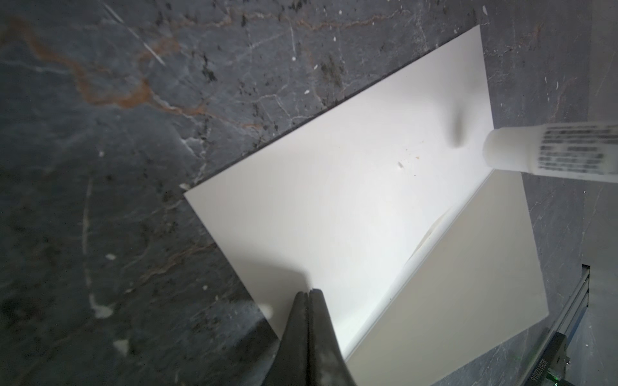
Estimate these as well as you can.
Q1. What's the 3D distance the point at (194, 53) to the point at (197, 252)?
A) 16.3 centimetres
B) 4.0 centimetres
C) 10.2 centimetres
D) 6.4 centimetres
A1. D

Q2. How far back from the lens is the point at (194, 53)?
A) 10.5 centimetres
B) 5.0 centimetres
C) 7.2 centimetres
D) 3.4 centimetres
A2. C

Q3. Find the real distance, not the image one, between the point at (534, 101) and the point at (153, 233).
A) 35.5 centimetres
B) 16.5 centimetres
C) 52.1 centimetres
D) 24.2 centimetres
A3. A

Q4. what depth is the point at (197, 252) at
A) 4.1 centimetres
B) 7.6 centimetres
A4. B

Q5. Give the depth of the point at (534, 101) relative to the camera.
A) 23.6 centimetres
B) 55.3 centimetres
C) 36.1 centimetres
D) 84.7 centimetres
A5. A

